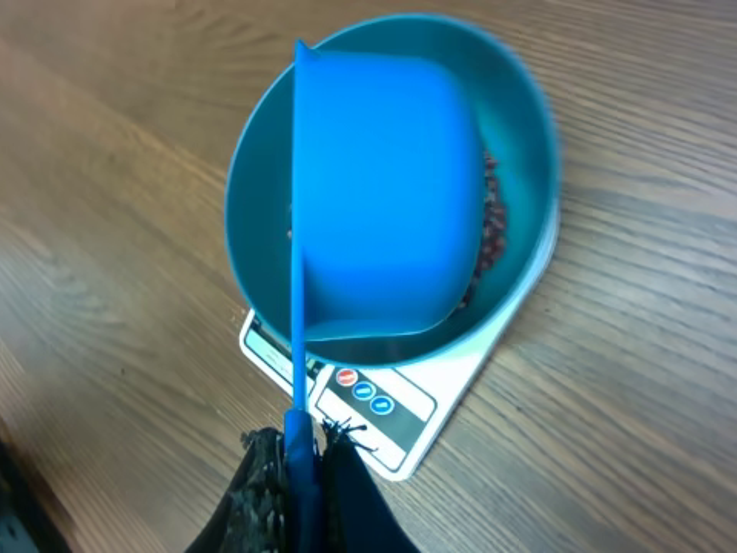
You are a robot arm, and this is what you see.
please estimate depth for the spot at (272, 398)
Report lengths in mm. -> approximately 362 mm
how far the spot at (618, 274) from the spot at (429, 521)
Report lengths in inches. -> approximately 7.1 in
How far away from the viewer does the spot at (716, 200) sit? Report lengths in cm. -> approximately 26.8 cm
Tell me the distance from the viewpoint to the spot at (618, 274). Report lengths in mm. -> approximately 282 mm
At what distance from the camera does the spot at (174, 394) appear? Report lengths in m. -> approximately 0.401 m
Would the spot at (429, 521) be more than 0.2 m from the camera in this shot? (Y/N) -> Y
